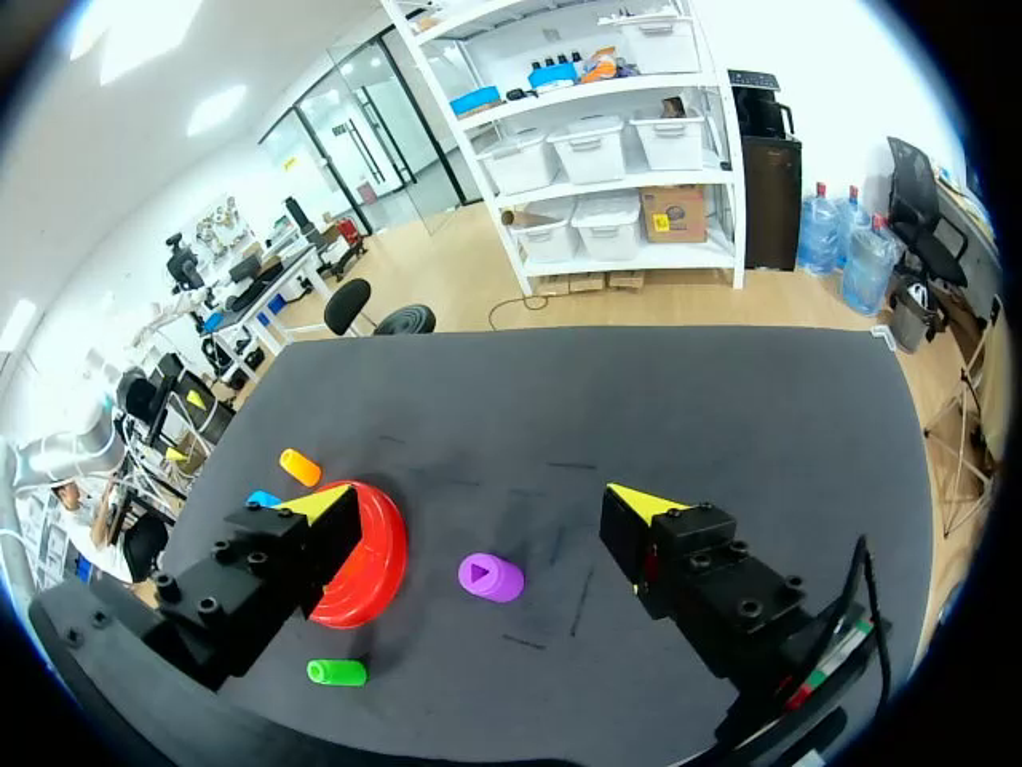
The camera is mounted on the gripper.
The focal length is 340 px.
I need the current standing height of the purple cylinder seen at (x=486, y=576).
5.4 cm
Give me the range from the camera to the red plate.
25.8 cm
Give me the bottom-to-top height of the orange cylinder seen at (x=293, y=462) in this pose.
5.2 cm
